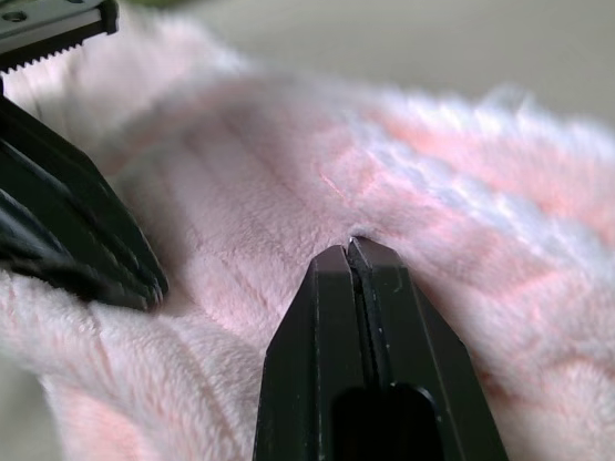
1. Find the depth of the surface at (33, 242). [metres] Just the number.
0.098
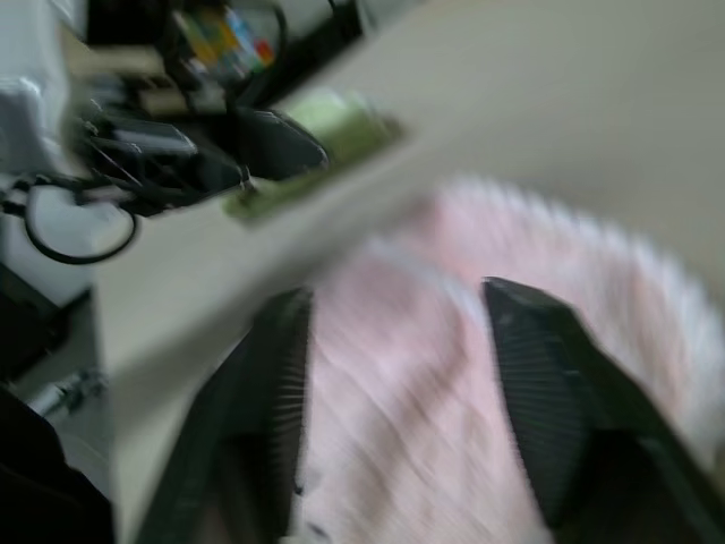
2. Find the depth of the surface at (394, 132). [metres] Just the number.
0.378
